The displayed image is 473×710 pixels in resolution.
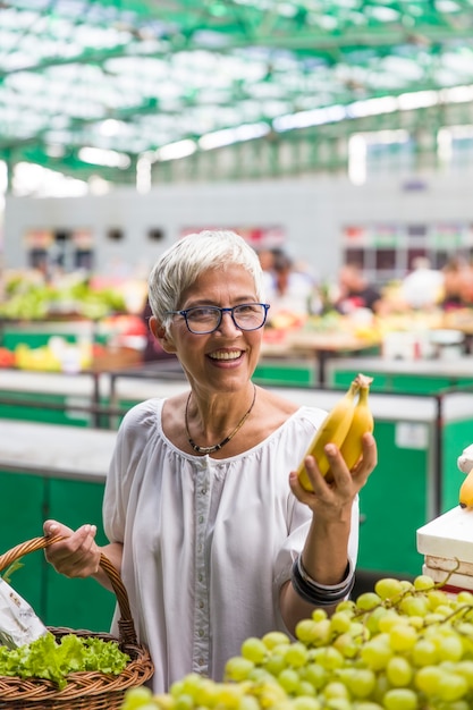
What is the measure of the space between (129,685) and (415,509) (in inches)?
158

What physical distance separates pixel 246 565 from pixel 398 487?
3682mm

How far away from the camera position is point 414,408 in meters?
5.34

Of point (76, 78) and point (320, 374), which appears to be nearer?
point (320, 374)

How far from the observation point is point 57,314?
35.2ft

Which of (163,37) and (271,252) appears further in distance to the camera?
(163,37)

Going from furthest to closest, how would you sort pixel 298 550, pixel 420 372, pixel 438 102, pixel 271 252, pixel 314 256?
pixel 438 102, pixel 314 256, pixel 271 252, pixel 420 372, pixel 298 550

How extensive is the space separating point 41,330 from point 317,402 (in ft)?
19.7

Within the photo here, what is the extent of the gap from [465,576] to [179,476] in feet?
1.97

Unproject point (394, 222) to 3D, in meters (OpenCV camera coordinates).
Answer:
(3.31, -2.78, 21.22)

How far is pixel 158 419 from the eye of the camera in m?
2.01

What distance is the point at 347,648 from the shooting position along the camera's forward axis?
1126mm

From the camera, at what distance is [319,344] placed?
7.63 m

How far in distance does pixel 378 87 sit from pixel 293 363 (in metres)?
20.8

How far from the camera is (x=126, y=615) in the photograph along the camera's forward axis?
1663 millimetres

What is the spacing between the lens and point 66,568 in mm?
1690

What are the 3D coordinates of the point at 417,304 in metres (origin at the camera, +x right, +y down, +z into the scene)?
(1.95, -0.54, 10.86)

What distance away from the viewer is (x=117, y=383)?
21.2 ft

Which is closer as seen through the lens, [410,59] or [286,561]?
[286,561]

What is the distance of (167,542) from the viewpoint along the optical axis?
1.83m

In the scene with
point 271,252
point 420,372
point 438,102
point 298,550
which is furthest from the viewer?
point 438,102

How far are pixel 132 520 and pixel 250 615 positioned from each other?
30 cm

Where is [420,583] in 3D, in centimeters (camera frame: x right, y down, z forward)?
(25, 31, 135)
